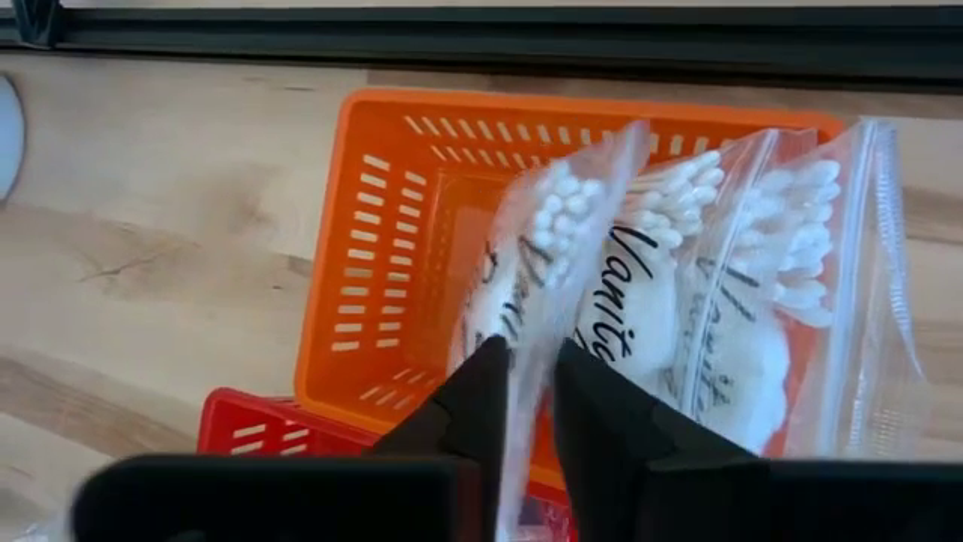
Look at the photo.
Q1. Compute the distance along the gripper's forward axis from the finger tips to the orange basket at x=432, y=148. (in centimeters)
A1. 10.5 cm

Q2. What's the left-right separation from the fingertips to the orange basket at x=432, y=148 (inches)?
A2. left 1.2 in

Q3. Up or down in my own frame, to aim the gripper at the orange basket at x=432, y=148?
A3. up

